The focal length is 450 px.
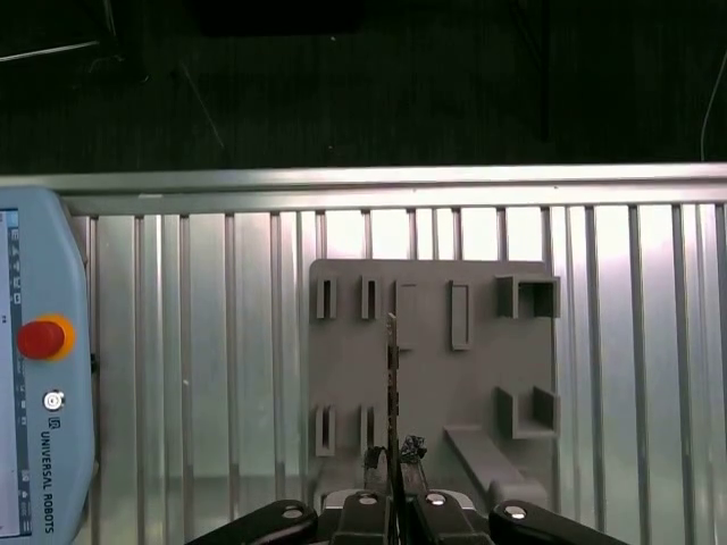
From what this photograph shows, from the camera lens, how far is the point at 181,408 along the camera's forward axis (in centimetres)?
38.6

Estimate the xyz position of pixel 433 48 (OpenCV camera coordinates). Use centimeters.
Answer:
(19.4, -62.4, 121.2)

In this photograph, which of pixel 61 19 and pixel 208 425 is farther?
pixel 61 19

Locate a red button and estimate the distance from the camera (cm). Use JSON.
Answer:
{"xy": [41, 340], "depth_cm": 33.6}

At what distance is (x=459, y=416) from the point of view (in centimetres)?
38.4

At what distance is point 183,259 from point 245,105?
935 millimetres

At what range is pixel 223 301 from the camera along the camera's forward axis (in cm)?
38.9

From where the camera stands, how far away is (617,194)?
1.306 ft

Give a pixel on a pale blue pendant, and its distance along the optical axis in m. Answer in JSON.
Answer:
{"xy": [34, 375], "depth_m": 0.353}

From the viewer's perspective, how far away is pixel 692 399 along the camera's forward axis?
393mm

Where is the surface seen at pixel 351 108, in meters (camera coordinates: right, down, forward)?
(-0.027, -0.455, 1.201)

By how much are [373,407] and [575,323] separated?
0.629 feet

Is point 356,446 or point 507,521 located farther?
point 356,446

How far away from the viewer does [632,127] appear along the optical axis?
4.021 feet

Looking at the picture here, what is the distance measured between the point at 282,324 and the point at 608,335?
11.26 inches

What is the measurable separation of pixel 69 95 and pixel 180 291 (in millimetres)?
1132

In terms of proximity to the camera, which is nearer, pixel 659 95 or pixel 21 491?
pixel 21 491

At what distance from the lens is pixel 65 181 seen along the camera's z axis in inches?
15.25

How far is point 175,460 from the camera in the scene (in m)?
0.385
